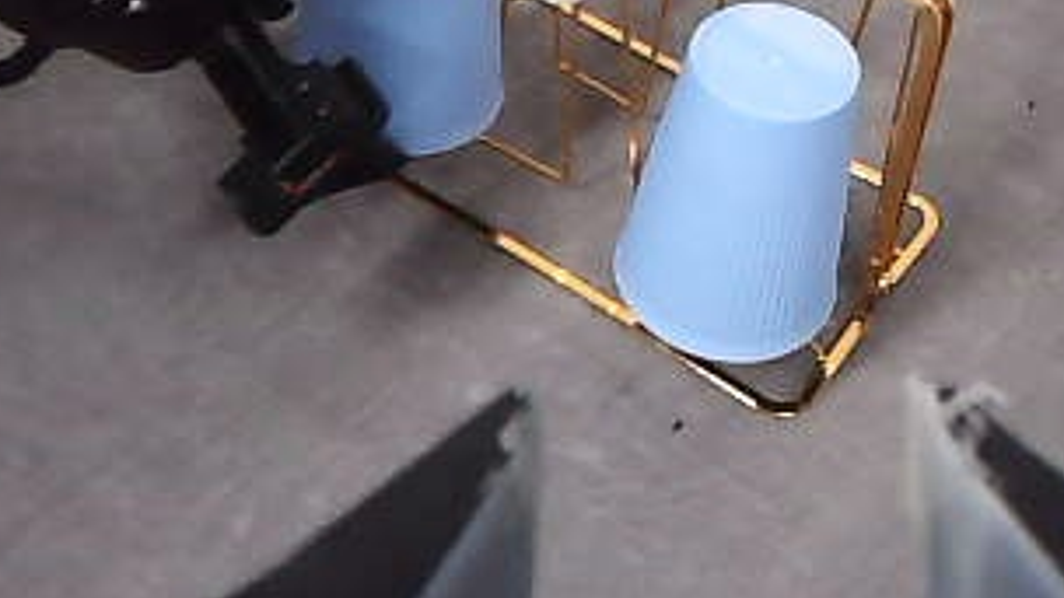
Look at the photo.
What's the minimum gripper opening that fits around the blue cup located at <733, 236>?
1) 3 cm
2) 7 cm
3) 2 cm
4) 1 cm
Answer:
2
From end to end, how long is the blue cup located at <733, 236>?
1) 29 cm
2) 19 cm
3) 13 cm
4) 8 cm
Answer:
3
